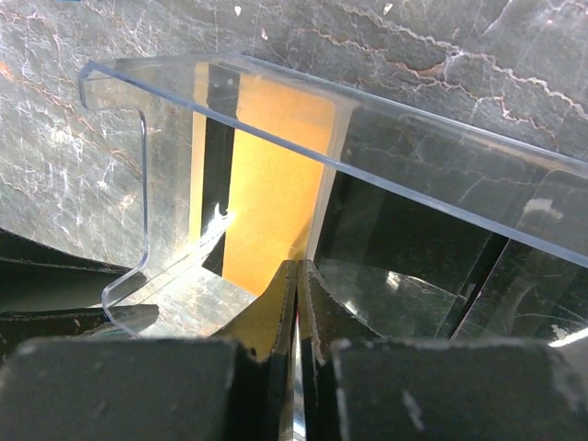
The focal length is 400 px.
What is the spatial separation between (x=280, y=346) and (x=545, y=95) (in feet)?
0.33

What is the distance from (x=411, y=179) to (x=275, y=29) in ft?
0.27

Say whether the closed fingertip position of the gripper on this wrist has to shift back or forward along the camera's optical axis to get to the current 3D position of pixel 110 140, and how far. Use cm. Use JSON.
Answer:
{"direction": "forward", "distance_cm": 5.8}

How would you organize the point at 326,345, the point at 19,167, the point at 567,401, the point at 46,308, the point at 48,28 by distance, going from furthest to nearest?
the point at 19,167 > the point at 48,28 > the point at 46,308 > the point at 326,345 > the point at 567,401

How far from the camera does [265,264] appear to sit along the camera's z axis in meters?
0.18

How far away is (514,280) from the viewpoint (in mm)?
128

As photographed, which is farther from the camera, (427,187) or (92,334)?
(92,334)

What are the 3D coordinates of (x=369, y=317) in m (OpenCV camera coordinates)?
(0.032, 0.041, 0.166)

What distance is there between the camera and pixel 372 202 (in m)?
0.14

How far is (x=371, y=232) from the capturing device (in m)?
0.15

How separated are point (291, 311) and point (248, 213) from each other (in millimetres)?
86

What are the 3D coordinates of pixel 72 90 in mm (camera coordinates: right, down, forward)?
(-115, -67, 206)

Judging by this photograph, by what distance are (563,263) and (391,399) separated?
0.377 feet

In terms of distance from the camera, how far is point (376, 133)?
0.11m

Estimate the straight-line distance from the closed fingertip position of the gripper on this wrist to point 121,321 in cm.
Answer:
7.3

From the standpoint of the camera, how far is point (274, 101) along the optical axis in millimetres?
118

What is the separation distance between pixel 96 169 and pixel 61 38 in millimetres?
67

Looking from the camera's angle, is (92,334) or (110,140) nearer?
(92,334)

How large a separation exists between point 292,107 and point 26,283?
0.354ft

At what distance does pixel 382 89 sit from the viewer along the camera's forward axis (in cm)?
13.0

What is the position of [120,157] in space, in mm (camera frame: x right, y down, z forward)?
(-90, -33, 208)

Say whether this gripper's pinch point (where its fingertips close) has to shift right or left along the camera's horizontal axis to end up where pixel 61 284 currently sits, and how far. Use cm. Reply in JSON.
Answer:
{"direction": "left", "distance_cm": 8.9}

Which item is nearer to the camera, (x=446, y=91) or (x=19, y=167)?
(x=446, y=91)

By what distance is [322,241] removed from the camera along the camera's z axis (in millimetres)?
160

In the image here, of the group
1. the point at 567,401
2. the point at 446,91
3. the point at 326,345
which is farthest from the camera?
the point at 446,91

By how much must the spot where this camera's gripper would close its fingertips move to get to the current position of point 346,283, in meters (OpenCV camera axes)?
(0.020, 0.008, 0.015)

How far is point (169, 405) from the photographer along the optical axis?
3.1cm
